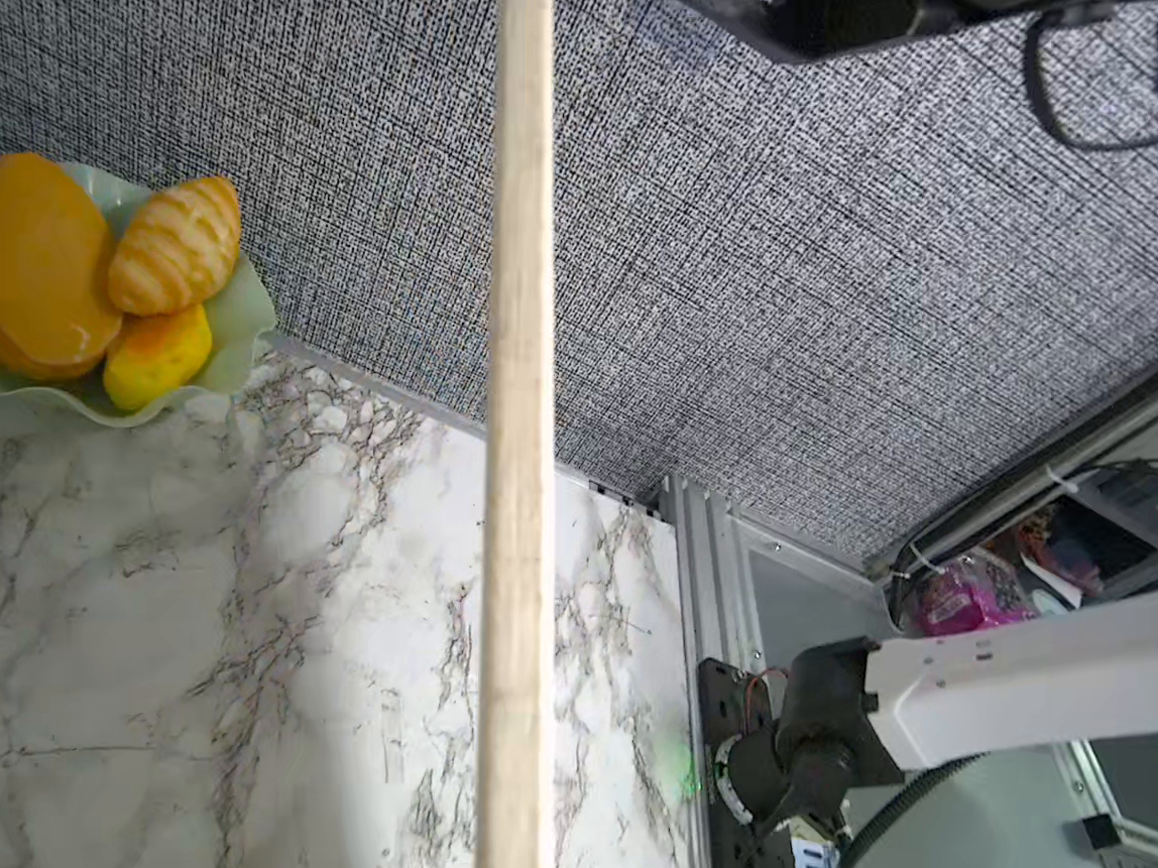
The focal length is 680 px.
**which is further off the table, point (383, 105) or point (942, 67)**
point (942, 67)

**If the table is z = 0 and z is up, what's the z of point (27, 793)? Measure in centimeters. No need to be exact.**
0

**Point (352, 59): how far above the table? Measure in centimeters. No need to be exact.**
19

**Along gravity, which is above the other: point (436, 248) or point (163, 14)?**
point (163, 14)

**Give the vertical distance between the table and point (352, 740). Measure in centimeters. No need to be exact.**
0

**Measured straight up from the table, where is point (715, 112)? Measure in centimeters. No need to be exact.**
28

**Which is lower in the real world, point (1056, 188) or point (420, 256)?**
point (420, 256)

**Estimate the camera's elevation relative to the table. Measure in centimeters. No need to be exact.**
40

